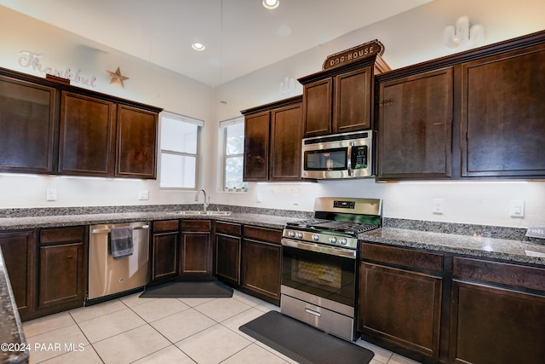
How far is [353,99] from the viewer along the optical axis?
2.65 metres

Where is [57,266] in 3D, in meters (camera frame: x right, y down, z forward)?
(-2.02, 0.79, 2.56)

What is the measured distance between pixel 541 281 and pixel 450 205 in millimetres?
905

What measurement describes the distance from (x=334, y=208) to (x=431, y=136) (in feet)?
4.00

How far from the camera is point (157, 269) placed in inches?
129

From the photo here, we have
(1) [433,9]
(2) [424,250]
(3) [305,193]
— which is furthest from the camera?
(3) [305,193]

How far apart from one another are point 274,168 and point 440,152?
1.80 meters

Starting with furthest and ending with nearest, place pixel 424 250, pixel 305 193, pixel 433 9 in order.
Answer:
pixel 305 193
pixel 433 9
pixel 424 250

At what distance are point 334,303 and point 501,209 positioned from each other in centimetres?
155

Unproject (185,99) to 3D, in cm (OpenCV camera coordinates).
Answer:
(-140, -133, 438)

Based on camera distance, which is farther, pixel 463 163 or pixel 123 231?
pixel 123 231

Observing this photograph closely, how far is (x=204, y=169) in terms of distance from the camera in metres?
4.64

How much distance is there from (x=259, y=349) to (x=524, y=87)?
2.73m

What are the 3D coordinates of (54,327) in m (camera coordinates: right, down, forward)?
(-1.89, 1.26, 2.36)

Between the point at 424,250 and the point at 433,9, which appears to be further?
the point at 433,9

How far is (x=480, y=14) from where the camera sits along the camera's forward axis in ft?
7.83

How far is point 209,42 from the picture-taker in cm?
342

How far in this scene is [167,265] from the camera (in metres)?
3.38

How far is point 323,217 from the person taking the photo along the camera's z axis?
3.15m

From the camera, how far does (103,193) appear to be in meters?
3.48

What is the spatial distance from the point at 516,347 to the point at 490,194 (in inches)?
43.7

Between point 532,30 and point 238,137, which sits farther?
point 238,137

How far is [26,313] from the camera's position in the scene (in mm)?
2406
